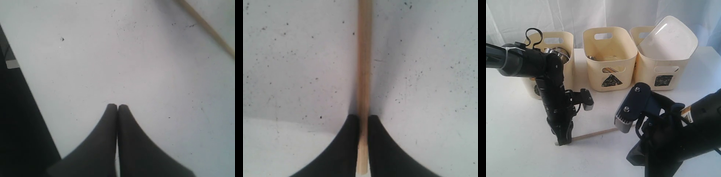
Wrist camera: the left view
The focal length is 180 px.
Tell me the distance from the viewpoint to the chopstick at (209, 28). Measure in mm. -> It's roughly 263 millimeters from the lens.
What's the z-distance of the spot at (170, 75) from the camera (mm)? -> Roughly 262 millimeters from the viewpoint.
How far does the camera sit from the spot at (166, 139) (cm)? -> Looks like 25 centimeters.
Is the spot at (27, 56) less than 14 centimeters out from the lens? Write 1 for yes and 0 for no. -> 0
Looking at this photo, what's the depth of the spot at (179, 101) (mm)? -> Looks like 256 millimeters.
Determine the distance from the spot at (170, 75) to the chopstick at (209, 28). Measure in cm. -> I'd say 9 centimeters.
